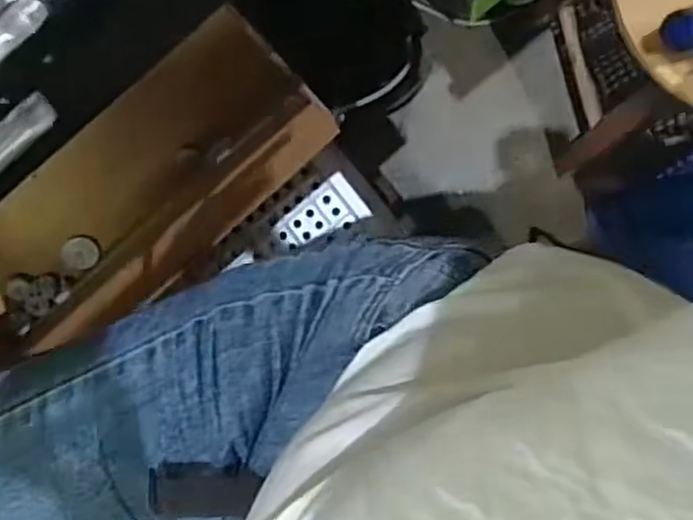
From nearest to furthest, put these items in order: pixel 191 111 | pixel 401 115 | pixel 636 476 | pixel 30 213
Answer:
pixel 636 476 → pixel 30 213 → pixel 191 111 → pixel 401 115

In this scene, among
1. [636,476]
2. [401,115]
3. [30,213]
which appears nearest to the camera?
[636,476]

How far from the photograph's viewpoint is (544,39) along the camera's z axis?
1.09m

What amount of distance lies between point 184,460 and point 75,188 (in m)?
0.58

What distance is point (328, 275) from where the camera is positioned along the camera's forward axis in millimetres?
411

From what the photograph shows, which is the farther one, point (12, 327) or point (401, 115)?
point (401, 115)

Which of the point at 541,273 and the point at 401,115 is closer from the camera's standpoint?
the point at 541,273

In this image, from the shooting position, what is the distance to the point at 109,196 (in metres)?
0.92

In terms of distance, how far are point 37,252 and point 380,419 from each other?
0.71 m

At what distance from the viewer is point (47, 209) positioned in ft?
2.75

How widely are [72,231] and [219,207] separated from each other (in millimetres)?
249

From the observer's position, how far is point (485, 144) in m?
1.13

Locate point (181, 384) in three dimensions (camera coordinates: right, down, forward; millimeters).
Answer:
(-93, 70, 387)

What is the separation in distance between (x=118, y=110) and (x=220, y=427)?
0.64m

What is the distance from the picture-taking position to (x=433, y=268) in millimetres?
391

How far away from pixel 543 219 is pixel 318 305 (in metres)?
0.79

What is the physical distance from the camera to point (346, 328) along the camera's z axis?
378mm

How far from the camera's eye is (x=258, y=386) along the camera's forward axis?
381mm

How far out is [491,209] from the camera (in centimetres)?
113.4

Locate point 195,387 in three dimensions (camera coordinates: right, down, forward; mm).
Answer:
(-84, 72, 387)

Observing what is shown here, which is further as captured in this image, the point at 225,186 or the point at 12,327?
the point at 12,327

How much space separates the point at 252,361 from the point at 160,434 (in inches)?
2.56

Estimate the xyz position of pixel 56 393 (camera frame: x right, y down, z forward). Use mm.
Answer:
(-166, 76, 394)
